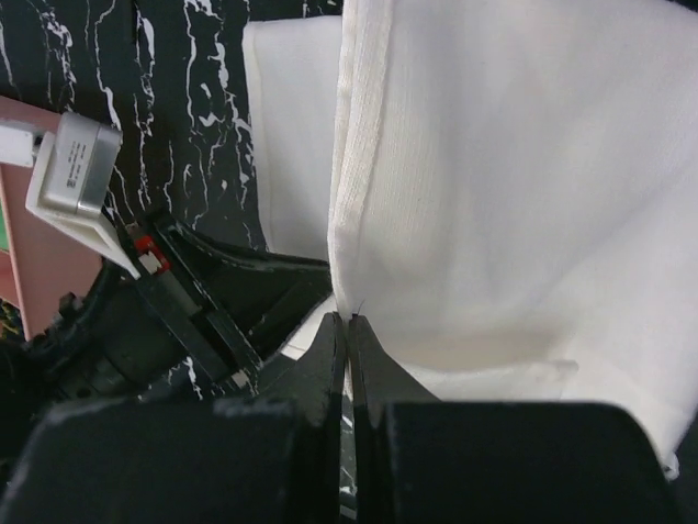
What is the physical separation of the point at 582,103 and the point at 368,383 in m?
0.188

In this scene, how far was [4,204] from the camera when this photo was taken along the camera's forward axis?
326mm

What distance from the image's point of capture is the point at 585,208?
217 mm

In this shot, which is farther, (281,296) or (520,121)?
(281,296)

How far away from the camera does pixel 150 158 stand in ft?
1.174

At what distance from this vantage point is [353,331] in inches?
4.82

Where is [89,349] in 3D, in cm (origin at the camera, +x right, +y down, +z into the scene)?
(-12.8, 4.3, 21.0)

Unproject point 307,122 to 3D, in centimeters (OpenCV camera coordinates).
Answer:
(-2.7, -9.0, 27.9)

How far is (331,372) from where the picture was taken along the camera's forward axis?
9.1cm

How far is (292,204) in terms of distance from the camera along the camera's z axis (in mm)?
305

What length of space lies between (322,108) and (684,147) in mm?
192

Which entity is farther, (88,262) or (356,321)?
(88,262)

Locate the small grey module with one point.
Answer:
(77,164)

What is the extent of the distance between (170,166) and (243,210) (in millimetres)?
79

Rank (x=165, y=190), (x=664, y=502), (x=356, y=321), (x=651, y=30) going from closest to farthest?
(x=664, y=502) < (x=356, y=321) < (x=651, y=30) < (x=165, y=190)

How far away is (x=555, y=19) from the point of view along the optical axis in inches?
7.50

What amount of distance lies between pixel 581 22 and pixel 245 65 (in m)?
0.199

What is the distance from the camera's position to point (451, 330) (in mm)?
238
